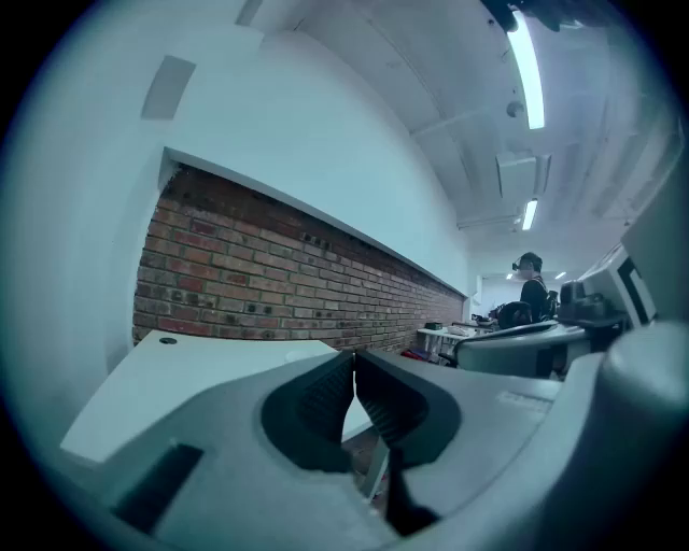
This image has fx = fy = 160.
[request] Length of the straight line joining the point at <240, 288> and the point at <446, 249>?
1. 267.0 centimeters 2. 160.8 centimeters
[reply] 1
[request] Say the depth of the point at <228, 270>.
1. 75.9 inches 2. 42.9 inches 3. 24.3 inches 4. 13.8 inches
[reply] 3
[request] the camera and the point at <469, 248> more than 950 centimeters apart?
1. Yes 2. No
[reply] 2
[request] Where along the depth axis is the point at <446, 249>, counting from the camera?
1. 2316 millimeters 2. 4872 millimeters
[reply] 1
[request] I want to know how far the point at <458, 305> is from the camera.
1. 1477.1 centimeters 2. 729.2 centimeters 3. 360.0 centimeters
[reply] 3
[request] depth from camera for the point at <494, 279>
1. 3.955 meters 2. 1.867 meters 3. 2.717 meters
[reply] 1
